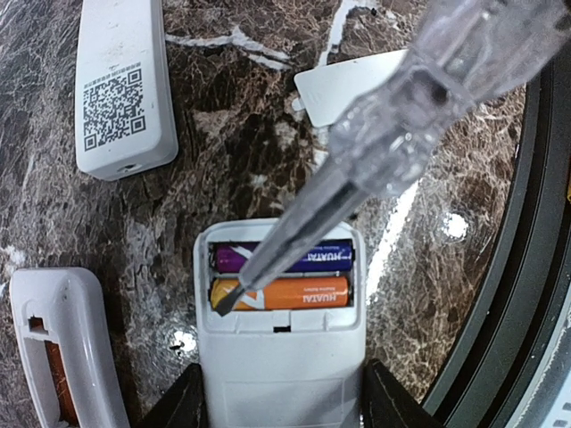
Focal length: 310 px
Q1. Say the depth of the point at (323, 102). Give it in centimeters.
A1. 10.7 centimeters

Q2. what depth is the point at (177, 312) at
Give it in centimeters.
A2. 10.6 centimeters

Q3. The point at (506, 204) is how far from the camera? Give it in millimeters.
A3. 106 millimeters

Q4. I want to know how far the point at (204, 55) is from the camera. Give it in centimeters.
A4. 11.5 centimeters

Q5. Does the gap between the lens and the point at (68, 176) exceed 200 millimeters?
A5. No

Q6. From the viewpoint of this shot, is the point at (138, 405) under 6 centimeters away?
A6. No

